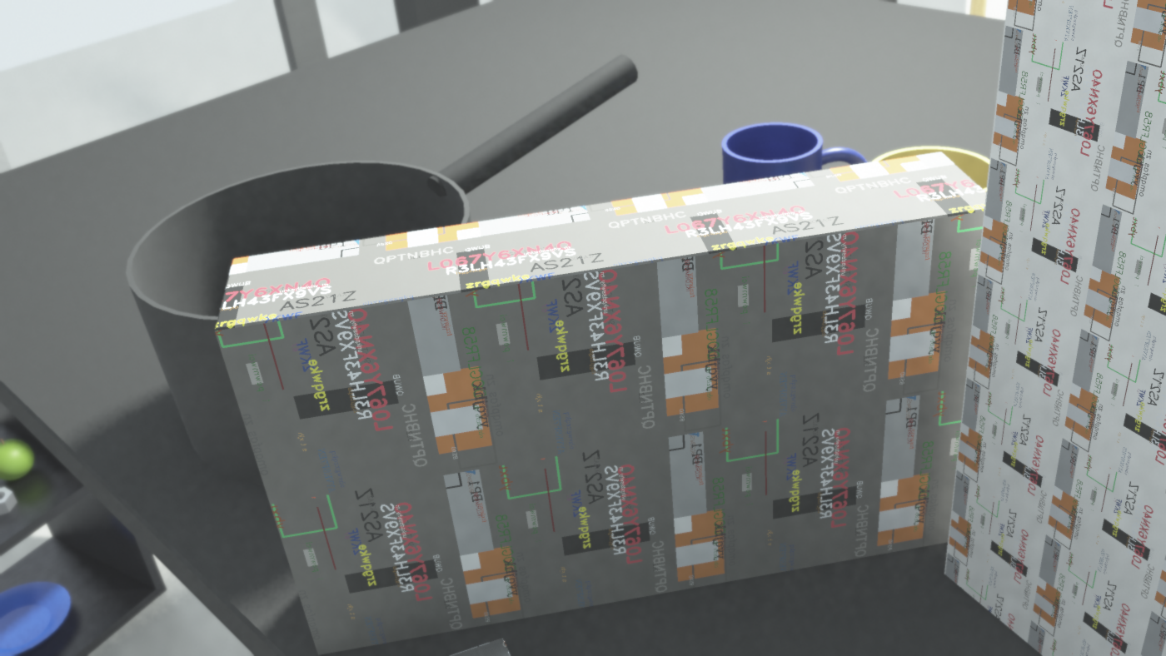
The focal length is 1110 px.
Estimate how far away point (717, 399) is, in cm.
48.2
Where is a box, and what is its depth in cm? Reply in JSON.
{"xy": [609, 395], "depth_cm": 47.2}
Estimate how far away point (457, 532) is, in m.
0.498
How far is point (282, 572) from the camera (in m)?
0.576
